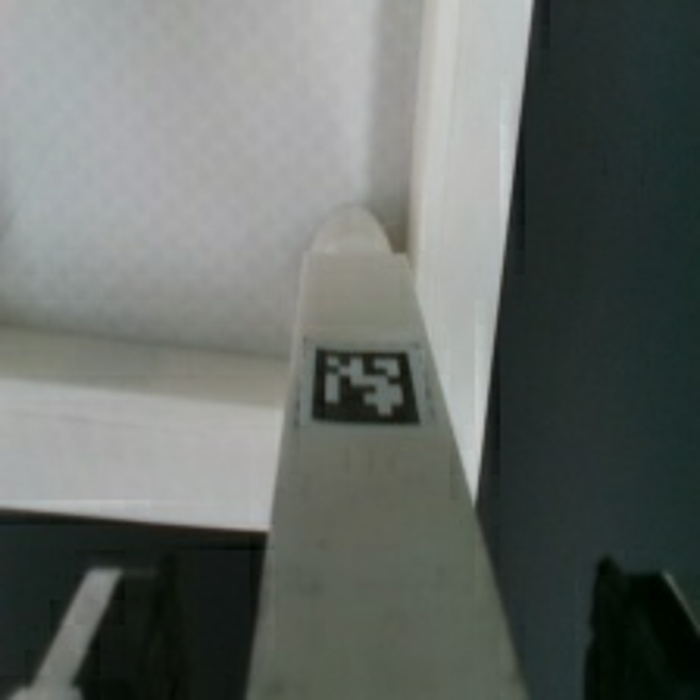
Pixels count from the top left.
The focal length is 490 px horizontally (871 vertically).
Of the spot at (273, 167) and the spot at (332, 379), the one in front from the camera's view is the spot at (332, 379).
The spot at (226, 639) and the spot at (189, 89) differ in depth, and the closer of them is the spot at (189, 89).
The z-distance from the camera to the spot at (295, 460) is 83 mm.
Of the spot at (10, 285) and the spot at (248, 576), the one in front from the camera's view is the spot at (10, 285).
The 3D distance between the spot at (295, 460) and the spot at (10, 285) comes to 152 mm.
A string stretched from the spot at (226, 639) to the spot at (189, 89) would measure 131 mm.
